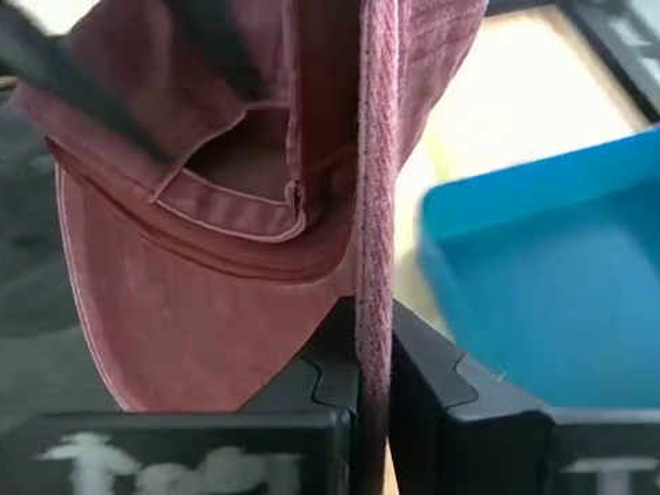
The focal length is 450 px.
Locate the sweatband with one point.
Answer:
(227,206)

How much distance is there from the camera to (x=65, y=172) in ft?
0.525

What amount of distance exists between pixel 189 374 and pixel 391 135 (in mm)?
131

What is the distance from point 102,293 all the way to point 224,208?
6.1 centimetres

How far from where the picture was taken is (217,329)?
0.166 metres

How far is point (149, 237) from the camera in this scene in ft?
0.551

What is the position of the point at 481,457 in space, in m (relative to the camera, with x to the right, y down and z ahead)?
(0.017, 0.023, 0.048)

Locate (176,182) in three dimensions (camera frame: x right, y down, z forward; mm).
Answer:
(-55, -23, 160)

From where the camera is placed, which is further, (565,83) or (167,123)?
(565,83)

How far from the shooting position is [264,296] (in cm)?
16.1

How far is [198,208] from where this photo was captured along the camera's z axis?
0.159 meters

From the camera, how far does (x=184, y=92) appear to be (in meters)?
0.152

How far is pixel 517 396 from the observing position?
61 millimetres

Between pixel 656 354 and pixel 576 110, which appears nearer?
pixel 656 354

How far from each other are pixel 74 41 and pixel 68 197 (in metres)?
0.057

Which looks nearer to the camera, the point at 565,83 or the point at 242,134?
the point at 242,134

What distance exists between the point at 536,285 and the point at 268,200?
0.259 meters

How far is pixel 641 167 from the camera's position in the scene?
0.358 metres
